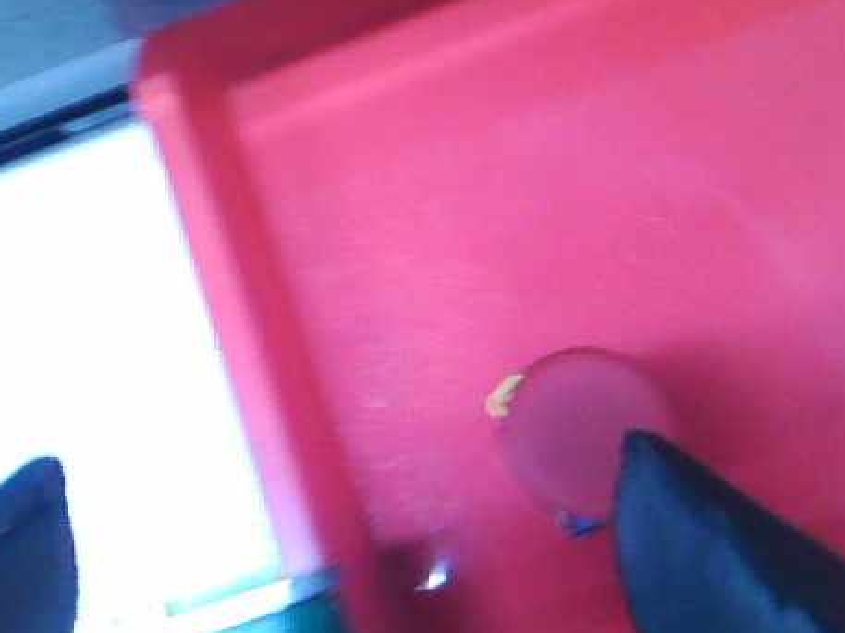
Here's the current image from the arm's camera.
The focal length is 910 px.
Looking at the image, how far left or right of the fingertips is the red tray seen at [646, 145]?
3.7 in to the right.

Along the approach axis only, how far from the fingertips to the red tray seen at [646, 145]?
About 7.5 in, forward only.

